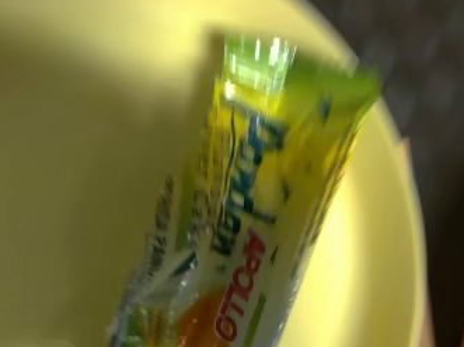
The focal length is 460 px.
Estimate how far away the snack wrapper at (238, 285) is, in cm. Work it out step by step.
Actual span ≈ 4.3 cm
Endpoints: (146, 253), (290, 303)
Span in pixels = sqrt((290 - 146)^2 + (303 - 253)^2) = 152 px
Distance = focal length * actual span / span in pixels = 460 * 4.3 / 152 = 13.0 cm
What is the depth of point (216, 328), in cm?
12.9
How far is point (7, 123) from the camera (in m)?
0.131
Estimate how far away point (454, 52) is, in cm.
15.7
